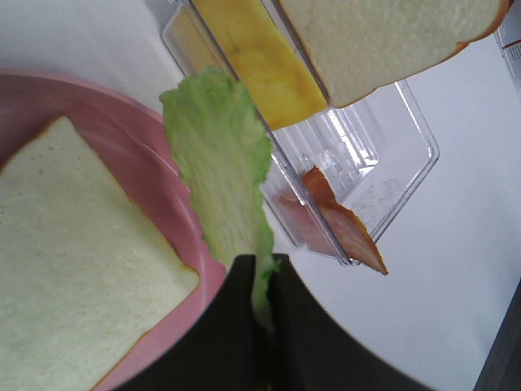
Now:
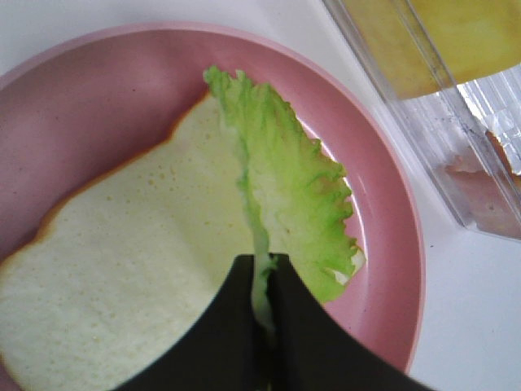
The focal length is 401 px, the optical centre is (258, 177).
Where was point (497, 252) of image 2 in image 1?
[327, 268]
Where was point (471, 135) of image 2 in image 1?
[286, 171]
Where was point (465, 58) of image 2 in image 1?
[273, 110]
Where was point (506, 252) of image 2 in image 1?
[335, 268]
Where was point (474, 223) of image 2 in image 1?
[305, 244]
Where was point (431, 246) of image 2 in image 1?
hidden
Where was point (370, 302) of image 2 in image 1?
hidden
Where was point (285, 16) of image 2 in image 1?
[132, 63]
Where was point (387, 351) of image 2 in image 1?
hidden
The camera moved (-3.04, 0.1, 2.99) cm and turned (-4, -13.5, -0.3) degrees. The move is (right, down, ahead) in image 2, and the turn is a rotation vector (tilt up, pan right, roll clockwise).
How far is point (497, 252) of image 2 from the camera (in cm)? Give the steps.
In image 1: (327, 268)
Lens distortion: small
Without the rotation = (327, 268) rotated by (4, 13.5, 0.3) degrees = (428, 245)
Disparity in x = 428 - 497 = -69 px
Pixels from centre = 428 - 258 = 170 px
Depth = (focal length · move right - pixels from centre · move ahead) / disparity = (401 · (-3.04) - 170 · 2.99) / (-69) = (-1219.04 - 508.3) / (-69) = -1727.34 / (-69) = 25.0 cm
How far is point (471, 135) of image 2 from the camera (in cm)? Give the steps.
In image 1: (286, 171)
Lens distortion: small
Without the rotation = (286, 171) rotated by (4, 13.5, 0.3) degrees = (385, 142)
Disparity in x = 385 - 471 = -86 px
Pixels from centre = 385 - 258 = 127 px
Depth = (focal length · move right - pixels from centre · move ahead) / disparity = (401 · (-3.04) - 127 · 2.99) / (-86) = (-1219.04 - 379.73) / (-86) = -1598.77 / (-86) = 18.6 cm
